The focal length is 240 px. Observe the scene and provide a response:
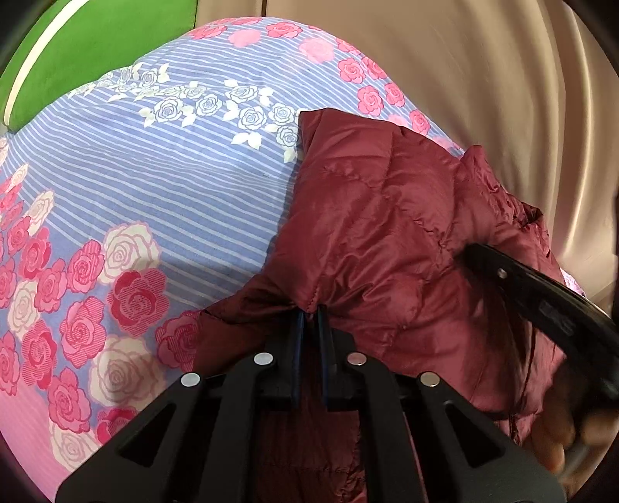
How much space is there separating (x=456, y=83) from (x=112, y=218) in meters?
0.350

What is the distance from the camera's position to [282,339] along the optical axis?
91 mm

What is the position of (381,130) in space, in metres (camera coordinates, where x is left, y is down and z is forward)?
(-0.056, -0.097, 0.163)

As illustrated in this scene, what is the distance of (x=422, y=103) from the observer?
234mm

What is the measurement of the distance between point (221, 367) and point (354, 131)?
166mm

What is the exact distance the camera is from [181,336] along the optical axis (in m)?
0.097

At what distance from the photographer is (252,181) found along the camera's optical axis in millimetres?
154

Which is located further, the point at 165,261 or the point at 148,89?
the point at 148,89

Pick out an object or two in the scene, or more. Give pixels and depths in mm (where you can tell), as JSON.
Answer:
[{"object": "beige curtain", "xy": [484, 77]}, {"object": "dark red quilted puffer jacket", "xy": [387, 232], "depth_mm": 128}]

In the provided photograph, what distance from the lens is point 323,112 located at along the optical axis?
0.547 feet

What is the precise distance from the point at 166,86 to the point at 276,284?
0.656 feet

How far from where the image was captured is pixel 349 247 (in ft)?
0.399

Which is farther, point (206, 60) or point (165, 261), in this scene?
point (206, 60)

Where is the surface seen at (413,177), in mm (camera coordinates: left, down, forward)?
(-72, -54, 150)

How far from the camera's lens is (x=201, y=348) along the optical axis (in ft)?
0.320

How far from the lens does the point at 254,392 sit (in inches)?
2.44

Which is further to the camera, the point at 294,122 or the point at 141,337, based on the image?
the point at 294,122
